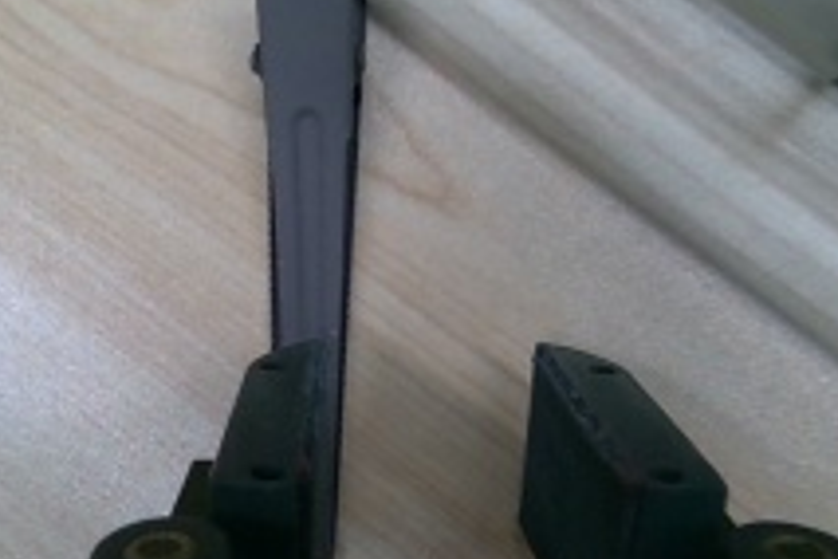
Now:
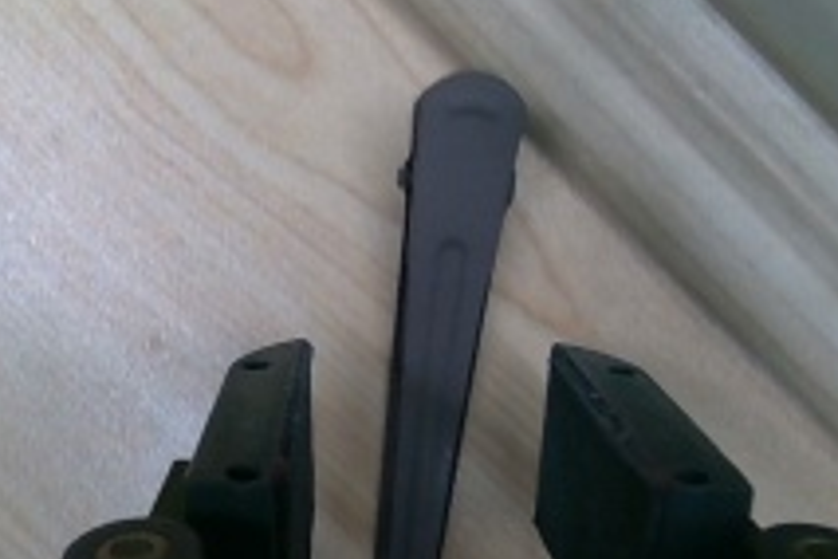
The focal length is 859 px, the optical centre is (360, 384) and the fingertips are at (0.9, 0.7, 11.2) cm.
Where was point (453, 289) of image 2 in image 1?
[315, 158]
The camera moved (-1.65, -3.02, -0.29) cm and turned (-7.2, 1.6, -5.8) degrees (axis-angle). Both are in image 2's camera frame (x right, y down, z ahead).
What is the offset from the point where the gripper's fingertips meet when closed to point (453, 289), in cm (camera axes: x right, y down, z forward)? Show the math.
Match in image 1: (315, 158)
Lens distortion: small
With the camera's turn undone = (315, 158) rotated by (7.2, -1.6, 5.8) degrees = (318, 33)
Disparity in y = 33 − 289 = -256 px
Pixels from centre = 33 − 384 = -351 px
Depth = (focal length × move down − pixels from centre × move ahead) ÷ disparity = (859 × (-3.02) − (-351) × (-0.29)) ÷ (-256) = (-2594.18 − 101.79) ÷ (-256) = -2695.97 ÷ (-256) = 10.5 cm
Right of the camera = (x − centre x) × depth ÷ focal length = (453 − 360) × 10.5 ÷ 859 = 1.1 cm
Down from the camera = (y − centre y) × depth ÷ focal length = (289 − 384) × 10.5 ÷ 859 = -1.2 cm
From the fingertips = (right, down, depth) − fingertips = (1.1, -1.2, 10.5) − (0.9, 0.7, 11.2) = (0.2, -1.9, -0.7) cm
If I closed now, would that point be between the fingertips? no
